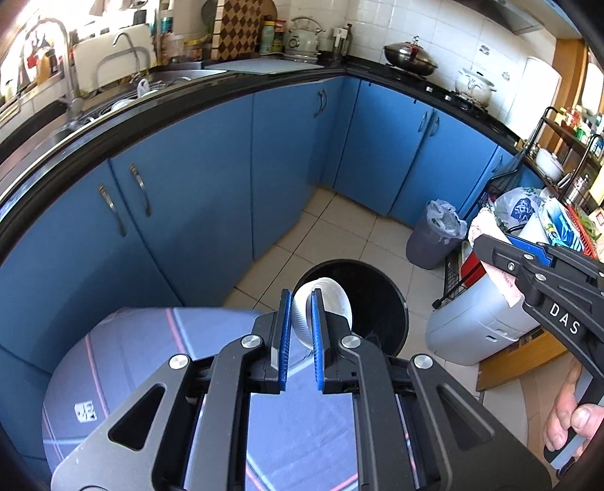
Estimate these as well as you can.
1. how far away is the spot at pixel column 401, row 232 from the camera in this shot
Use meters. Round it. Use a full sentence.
The estimated depth of the spot at pixel column 401, row 232 from the camera is 1.33 m.
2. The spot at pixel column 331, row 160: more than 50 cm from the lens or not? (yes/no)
yes
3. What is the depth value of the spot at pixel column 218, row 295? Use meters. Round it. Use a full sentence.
Seen from the camera, the spot at pixel column 218, row 295 lies at a depth of 0.82 m.
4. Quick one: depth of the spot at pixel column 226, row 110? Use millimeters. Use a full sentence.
The range from the camera to the spot at pixel column 226, row 110 is 427 mm.
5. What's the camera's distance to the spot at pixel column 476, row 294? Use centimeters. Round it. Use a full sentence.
From where the picture was taken, the spot at pixel column 476, row 294 is about 67 cm away.
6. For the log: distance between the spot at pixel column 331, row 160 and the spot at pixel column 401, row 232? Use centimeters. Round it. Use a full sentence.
Taking depth into account, the spot at pixel column 331, row 160 and the spot at pixel column 401, row 232 are 61 cm apart.
